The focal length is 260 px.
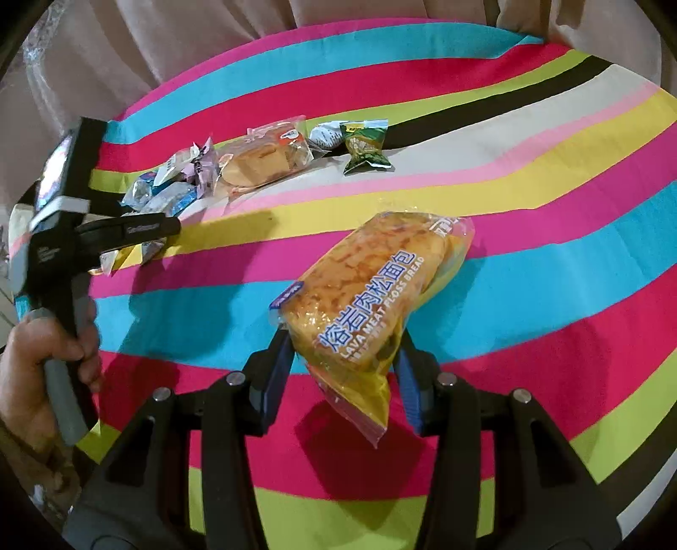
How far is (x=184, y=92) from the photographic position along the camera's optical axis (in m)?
0.291

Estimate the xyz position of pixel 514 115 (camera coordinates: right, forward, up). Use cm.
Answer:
(17.7, 19.0, 15.3)

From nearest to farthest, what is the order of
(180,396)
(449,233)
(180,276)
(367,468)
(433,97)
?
1. (180,396)
2. (367,468)
3. (449,233)
4. (180,276)
5. (433,97)

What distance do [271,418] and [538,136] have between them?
282 mm

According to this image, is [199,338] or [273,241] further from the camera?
[273,241]

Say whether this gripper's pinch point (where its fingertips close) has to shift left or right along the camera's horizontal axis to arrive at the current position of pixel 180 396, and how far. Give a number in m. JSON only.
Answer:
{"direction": "left", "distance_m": 0.058}

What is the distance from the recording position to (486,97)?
0.223 metres

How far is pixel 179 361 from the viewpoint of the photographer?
139mm

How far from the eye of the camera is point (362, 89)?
27.5 cm

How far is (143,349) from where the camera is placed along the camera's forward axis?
14.9 centimetres

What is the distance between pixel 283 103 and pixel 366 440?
364 millimetres

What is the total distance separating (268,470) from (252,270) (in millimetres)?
131

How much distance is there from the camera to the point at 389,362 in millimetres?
97

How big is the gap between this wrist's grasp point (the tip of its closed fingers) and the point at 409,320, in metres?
0.036

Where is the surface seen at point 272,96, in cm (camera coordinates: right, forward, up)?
(-9.4, 29.0, 22.8)

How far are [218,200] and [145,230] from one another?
12.0cm

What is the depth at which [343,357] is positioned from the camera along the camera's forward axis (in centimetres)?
9.1

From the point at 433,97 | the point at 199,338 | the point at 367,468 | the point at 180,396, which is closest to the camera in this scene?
the point at 180,396

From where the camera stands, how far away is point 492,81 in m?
0.229

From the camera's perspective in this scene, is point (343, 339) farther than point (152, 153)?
No

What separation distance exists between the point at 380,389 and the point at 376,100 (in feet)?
1.038

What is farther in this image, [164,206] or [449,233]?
[164,206]

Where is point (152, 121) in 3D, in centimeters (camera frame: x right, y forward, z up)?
(-33.0, 31.0, 24.9)

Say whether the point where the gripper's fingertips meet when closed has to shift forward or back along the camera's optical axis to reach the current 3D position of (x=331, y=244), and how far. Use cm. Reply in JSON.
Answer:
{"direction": "forward", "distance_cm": 5.0}

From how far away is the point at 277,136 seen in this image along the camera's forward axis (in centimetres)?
23.8

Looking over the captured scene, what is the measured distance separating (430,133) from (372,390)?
0.829 feet

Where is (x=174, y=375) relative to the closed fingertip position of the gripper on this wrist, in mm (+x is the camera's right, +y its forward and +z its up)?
(-111, 4, -36)
